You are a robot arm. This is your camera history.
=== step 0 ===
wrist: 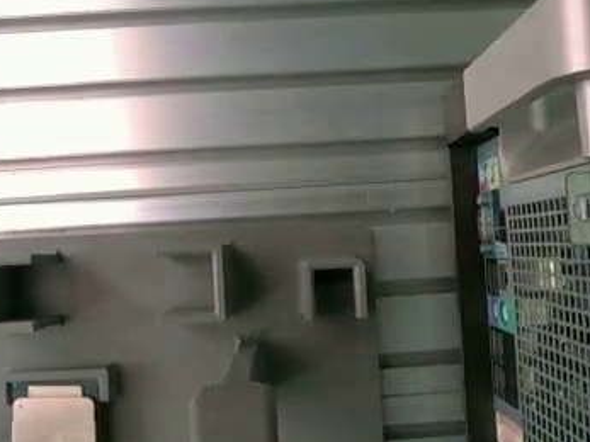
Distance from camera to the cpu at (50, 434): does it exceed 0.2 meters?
yes
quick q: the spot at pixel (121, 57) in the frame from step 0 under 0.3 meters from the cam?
no
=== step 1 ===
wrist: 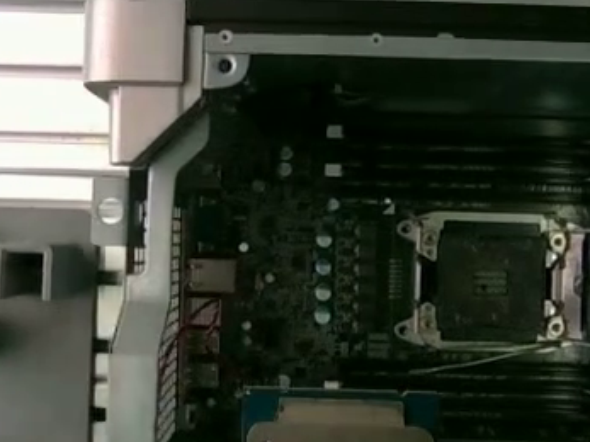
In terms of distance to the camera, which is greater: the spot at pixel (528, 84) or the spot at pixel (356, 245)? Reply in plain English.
My answer is the spot at pixel (356, 245).
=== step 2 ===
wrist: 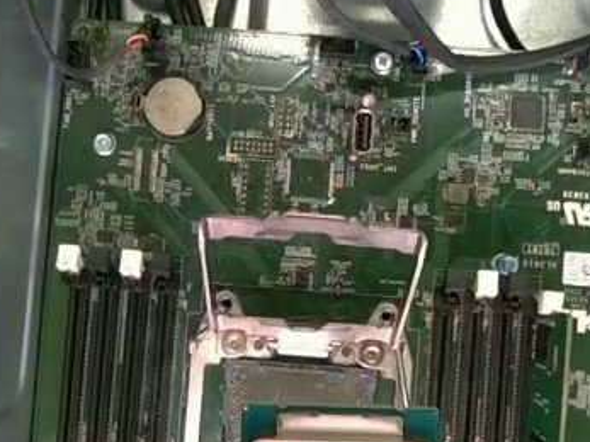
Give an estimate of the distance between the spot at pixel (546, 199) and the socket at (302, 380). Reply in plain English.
Around 0.105 meters, point to point.
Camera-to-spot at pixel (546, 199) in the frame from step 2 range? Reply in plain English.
Looks like 0.234 meters.
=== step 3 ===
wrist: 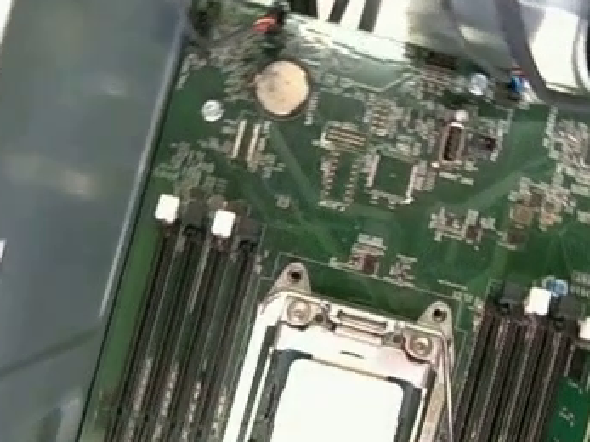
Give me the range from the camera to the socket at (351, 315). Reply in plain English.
Approximately 0.247 meters.
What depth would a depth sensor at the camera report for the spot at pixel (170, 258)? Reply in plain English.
Roughly 0.254 meters from the viewpoint.
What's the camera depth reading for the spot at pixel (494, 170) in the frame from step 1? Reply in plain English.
That's 0.368 meters.
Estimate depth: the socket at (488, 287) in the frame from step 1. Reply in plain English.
About 0.367 meters.
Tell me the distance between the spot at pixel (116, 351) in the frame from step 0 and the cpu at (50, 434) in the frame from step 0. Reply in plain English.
Around 0.053 meters.
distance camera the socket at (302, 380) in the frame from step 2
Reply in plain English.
Around 0.227 meters.
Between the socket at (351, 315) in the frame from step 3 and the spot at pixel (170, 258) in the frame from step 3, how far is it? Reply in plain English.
Estimated: 0.070 meters.
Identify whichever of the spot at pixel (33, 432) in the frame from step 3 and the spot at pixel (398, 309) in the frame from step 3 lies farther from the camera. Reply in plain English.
The spot at pixel (398, 309) in the frame from step 3 sits farther back.
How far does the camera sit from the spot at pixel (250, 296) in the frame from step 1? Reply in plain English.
0.369 meters.
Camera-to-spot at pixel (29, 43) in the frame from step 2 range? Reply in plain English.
Roughly 0.211 meters from the viewpoint.
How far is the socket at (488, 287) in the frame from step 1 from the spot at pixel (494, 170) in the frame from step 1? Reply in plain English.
It's about 0.064 meters.
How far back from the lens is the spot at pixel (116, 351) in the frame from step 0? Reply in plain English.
Maybe 0.365 meters.
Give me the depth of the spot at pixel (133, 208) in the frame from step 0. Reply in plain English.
Around 0.375 meters.
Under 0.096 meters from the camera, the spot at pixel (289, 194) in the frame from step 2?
no
